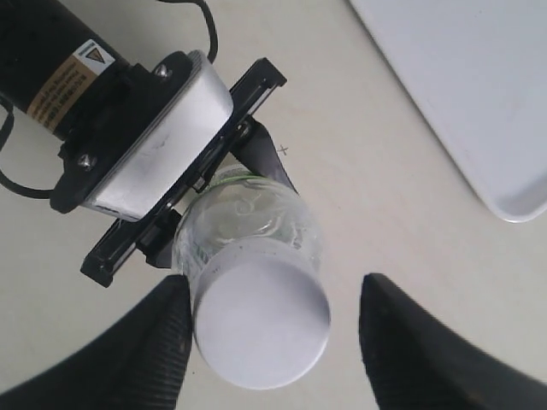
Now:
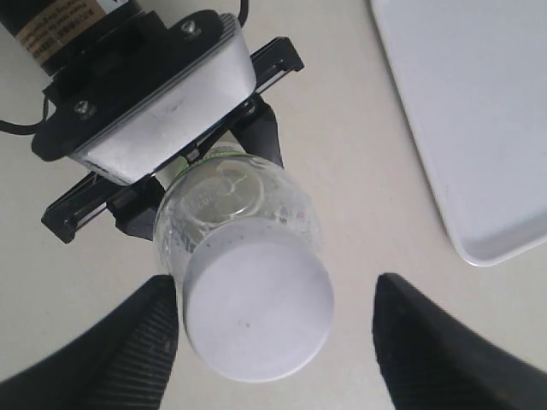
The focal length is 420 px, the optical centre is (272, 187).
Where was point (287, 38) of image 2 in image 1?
[265, 59]
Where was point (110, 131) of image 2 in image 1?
[111, 175]
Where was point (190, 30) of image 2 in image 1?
[162, 73]
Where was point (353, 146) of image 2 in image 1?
[360, 143]
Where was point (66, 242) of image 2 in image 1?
[106, 286]
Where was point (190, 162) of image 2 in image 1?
[198, 191]
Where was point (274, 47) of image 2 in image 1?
[255, 69]
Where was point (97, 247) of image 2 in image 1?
[140, 286]
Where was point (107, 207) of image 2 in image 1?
[136, 247]
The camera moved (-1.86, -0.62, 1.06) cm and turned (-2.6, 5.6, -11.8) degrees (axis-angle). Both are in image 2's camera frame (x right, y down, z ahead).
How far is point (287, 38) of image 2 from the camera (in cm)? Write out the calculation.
In image 1: (265, 59)
Lens distortion: small
Without the rotation = (265, 59) rotated by (2.6, -5.6, 11.8) degrees = (253, 35)
Disparity in x = 253 - 287 = -34 px
Pixels from centre = 253 - 272 = -19 px
Depth = (focal length * move right - pixels from centre * move ahead) / disparity = (420 * (-1.86) - (-19) * 1.06) / (-34) = (-781.2 - (-20.14)) / (-34) = -761.06 / (-34) = 22.4 cm
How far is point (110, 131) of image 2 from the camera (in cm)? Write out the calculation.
In image 1: (111, 175)
Lens distortion: small
Without the rotation = (111, 175) rotated by (2.6, -5.6, 11.8) degrees = (70, 116)
Disparity in x = 70 - 110 = -40 px
Pixels from centre = 70 - 272 = -202 px
Depth = (focal length * move right - pixels from centre * move ahead) / disparity = (420 * (-1.86) - (-202) * 1.06) / (-40) = (-781.2 - (-214.12)) / (-40) = -567.08 / (-40) = 14.2 cm
